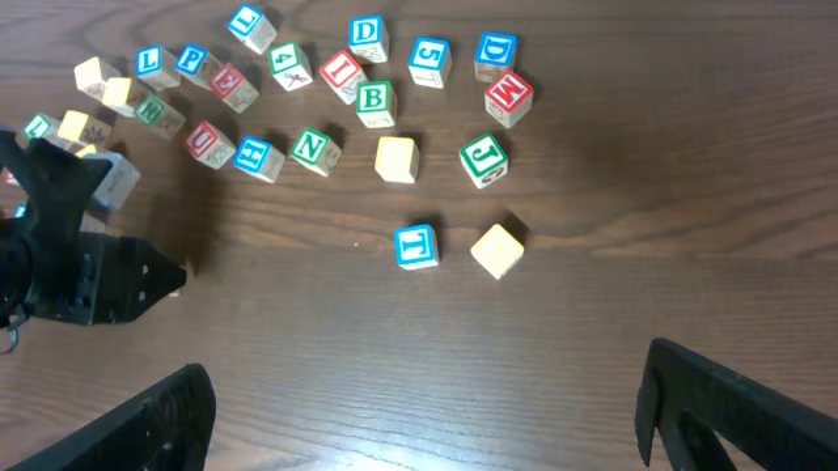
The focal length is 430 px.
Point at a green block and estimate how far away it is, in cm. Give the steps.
Location: (373, 90)
Endpoints: (358, 97), (390, 97)
Size in pixels = 390 - 358 = 32 px
Real size ~ 3.0 cm
Depth = focal length * real size / size in pixels = 430 * 3.0 / 32 = 40.3 cm
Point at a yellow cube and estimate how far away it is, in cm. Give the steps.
Location: (397, 158)
Endpoints: (377, 156), (417, 162)
Size in pixels = sqrt((417 - 377)**2 + (162 - 156)**2) = 40 px
Real size ~ 3.4 cm
Depth = focal length * real size / size in pixels = 430 * 3.4 / 40 = 36.5 cm
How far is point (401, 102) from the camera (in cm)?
40.2
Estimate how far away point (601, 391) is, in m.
0.32
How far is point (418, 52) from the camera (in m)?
0.37
